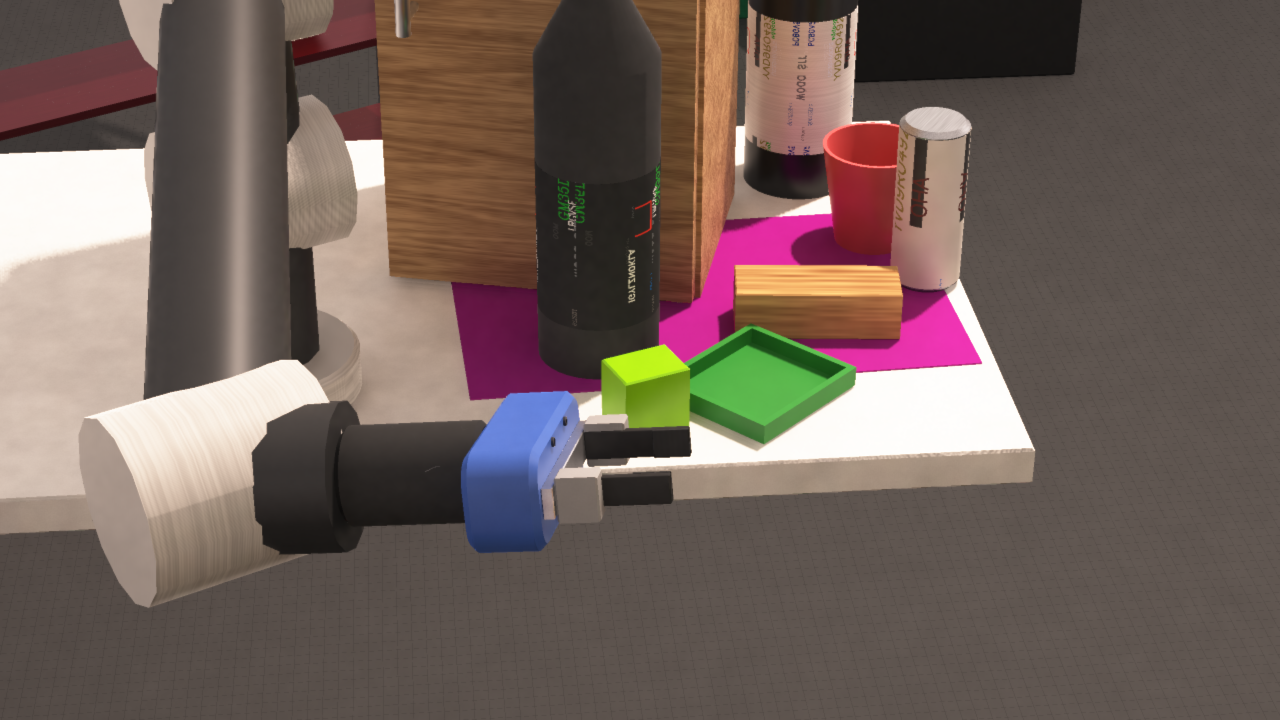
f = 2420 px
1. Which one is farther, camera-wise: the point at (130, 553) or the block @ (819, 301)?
The block @ (819, 301).
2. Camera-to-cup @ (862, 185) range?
1.86 m or so.
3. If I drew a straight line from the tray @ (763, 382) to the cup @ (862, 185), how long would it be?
About 0.22 m, straight-line.
